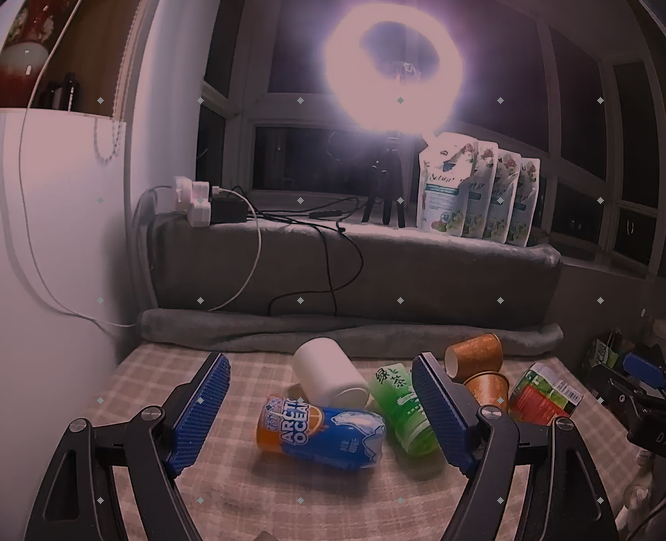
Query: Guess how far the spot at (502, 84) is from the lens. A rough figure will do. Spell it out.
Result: one thousand fifteen millimetres
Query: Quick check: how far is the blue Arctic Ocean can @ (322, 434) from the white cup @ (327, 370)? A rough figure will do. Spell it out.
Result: eighty-eight millimetres
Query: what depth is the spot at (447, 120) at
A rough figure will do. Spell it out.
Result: one thousand seventy-six millimetres
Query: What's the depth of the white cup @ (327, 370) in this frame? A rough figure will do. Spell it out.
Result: three hundred eleven millimetres
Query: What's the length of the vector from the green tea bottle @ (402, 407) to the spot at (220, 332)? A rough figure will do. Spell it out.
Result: two hundred ninety-eight millimetres
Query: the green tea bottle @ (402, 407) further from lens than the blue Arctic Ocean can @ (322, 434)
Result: yes
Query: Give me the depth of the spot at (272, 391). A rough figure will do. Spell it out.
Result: three hundred forty-nine millimetres
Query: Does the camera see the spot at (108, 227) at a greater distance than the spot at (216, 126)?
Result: no
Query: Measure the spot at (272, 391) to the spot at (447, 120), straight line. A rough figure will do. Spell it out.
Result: one thousand two hundred seventy-three millimetres
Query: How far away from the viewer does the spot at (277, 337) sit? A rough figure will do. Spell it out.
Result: four hundred thirty-two millimetres
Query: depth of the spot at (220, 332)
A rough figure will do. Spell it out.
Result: four hundred nineteen millimetres
